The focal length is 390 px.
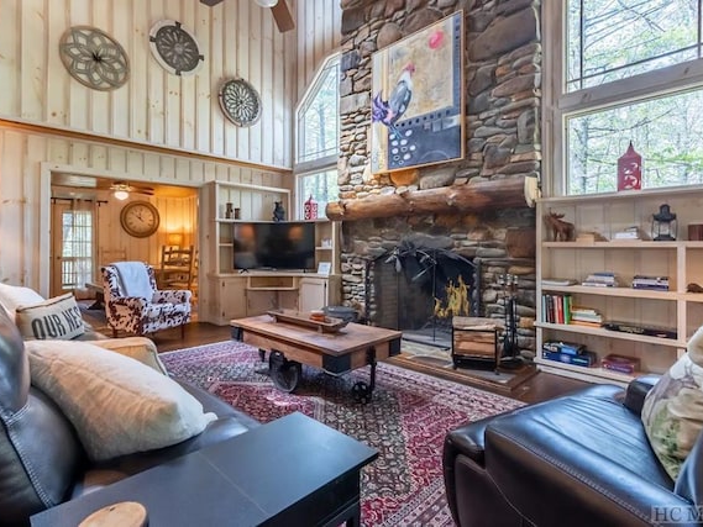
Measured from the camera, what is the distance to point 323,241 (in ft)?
18.7

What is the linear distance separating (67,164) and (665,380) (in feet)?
18.1

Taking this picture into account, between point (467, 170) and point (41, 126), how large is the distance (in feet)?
14.9

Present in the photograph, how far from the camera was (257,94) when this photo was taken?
6.07 m

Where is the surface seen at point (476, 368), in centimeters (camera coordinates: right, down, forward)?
(107, 90, 341)

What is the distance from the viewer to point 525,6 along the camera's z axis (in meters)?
3.55

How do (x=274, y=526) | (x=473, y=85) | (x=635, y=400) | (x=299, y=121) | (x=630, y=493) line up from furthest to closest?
1. (x=299, y=121)
2. (x=473, y=85)
3. (x=635, y=400)
4. (x=630, y=493)
5. (x=274, y=526)

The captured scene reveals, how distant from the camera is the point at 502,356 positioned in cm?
367

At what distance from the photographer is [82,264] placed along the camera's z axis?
7717 millimetres

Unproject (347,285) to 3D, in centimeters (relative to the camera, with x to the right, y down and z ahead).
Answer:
(-5, 29, 517)

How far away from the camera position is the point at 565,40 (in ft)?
11.6

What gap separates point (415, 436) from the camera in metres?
2.24

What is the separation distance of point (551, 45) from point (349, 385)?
11.3 feet

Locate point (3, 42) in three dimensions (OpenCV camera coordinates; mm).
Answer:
(-3567, -2264, 3889)

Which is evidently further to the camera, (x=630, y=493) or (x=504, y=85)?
(x=504, y=85)

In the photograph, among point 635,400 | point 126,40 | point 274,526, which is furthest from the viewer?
point 126,40

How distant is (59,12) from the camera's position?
14.0 feet

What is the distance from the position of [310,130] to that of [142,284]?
347 cm

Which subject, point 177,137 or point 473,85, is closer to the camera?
point 473,85

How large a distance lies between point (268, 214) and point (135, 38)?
112 inches

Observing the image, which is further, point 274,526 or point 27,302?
point 27,302

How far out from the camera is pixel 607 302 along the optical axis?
3.35 metres

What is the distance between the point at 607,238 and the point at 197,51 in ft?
17.9
